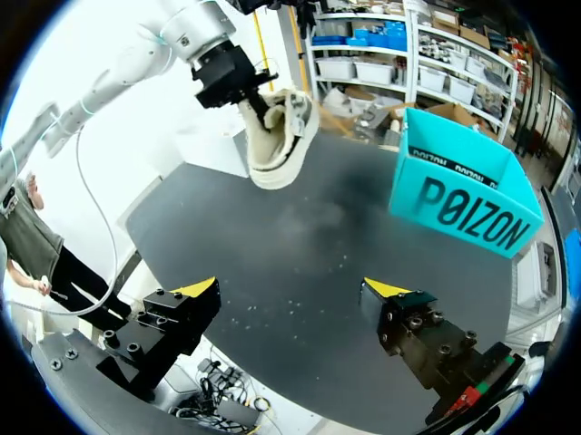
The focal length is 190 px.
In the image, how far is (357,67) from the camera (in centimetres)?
150.6

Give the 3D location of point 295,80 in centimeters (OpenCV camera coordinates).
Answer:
(4.5, -166.4, 192.6)

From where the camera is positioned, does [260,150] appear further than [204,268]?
No

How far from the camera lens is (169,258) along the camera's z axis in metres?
0.41

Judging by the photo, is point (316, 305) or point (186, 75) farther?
point (186, 75)

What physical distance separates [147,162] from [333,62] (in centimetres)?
211.7

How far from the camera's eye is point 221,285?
344mm

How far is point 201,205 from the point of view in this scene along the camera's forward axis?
50.5 cm

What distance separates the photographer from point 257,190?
1.646 feet

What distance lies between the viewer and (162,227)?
1.579 ft

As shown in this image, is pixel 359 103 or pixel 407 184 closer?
pixel 407 184

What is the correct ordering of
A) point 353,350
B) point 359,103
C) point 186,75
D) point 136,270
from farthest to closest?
point 359,103
point 136,270
point 186,75
point 353,350

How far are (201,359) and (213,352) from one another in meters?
0.11

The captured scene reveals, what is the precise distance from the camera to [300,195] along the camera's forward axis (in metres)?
0.47

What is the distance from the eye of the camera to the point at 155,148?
3.909 feet

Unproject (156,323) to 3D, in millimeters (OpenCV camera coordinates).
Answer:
(-56, 45, 55)

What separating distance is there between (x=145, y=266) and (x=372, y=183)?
1740mm

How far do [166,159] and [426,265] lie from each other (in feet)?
5.75

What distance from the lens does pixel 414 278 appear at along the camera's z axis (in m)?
0.29

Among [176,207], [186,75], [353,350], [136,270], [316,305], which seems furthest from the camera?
[136,270]

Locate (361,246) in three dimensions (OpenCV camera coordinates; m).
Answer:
(0.136, 0.059, 0.353)

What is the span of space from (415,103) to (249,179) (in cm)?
189.0

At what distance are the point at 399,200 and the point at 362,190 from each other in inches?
4.44
